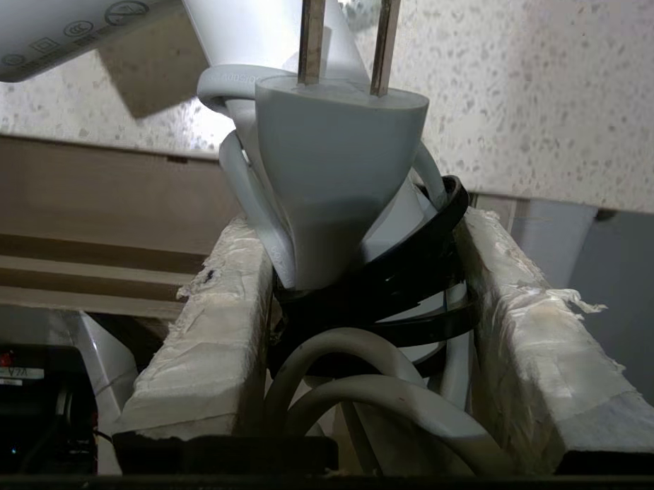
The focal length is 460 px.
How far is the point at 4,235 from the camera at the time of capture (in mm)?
748

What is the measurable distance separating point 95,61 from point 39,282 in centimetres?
53.2

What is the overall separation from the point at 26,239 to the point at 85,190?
4.92 inches

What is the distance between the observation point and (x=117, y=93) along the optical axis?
8.44 inches

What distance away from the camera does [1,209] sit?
742mm

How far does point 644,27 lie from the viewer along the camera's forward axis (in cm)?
24.6

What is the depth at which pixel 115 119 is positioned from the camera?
0.22m

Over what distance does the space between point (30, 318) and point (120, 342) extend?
0.16 m

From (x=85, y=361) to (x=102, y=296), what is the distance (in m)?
0.29

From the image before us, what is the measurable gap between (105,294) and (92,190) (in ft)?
0.70

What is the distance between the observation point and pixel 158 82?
217 mm

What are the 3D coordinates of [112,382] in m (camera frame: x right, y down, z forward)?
(-0.400, 0.257, 0.851)

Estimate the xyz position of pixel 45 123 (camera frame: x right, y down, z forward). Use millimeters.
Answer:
(-132, -57, 213)

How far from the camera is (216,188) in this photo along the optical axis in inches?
30.66

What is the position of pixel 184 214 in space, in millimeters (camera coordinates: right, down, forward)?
(-241, -52, 774)

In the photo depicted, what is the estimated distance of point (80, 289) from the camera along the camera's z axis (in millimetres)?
631

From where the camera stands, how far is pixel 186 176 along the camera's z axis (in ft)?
2.52
